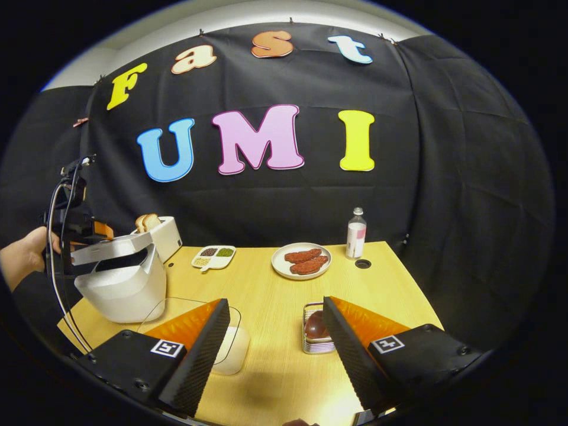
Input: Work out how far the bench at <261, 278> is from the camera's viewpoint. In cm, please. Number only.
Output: 55.4
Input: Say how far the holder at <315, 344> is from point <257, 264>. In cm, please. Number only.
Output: 40.7
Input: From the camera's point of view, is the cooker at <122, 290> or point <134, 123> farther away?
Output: point <134, 123>
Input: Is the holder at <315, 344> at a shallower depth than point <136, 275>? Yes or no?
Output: yes
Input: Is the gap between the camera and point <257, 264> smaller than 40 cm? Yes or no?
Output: no
